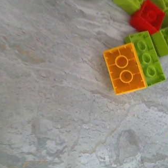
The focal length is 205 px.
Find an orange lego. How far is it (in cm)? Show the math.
Position in the image: (125, 68)
Edges: (118, 47), (131, 91)
Apparent span = sqrt((131 - 118)^2 + (91 - 47)^2) = 46 px
Real span: about 4.8 cm
Depth = focal length * real span / apparent span = 205 * 4.8 / 46 = 21.4 cm
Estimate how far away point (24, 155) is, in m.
0.180
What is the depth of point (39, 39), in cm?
21.3
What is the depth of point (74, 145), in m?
0.198
